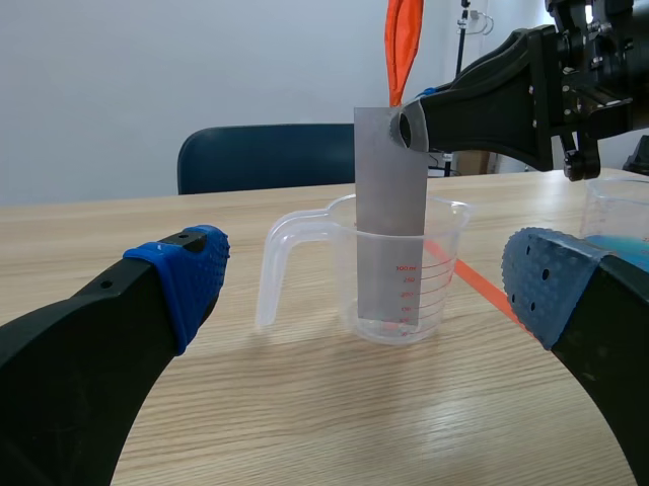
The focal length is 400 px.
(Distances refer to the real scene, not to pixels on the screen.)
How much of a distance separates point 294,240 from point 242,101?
98.5cm

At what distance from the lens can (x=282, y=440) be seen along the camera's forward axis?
202 mm

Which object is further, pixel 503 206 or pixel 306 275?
pixel 503 206

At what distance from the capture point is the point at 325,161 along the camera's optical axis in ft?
2.61

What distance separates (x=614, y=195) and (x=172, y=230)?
45.5 cm

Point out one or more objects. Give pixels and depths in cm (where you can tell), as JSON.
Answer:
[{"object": "grey metal plate", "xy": [390, 218], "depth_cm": 23.9}, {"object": "clear plastic measuring beaker", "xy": [446, 284]}, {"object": "orange tag", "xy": [401, 46], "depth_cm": 22.4}]

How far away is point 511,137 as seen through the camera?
181mm

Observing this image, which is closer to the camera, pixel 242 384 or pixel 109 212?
pixel 242 384

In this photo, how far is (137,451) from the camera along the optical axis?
19.5cm

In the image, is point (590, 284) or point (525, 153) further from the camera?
point (525, 153)

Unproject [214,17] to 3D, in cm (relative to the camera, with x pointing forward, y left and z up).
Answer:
(100.7, 28.9, 59.4)

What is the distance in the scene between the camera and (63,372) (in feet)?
0.21

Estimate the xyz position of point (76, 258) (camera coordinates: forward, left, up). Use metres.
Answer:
(0.393, 0.250, -0.008)

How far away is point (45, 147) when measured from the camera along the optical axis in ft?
3.00

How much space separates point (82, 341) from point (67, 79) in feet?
3.53

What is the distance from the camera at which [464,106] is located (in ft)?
0.61

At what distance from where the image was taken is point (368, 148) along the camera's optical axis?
0.750 ft
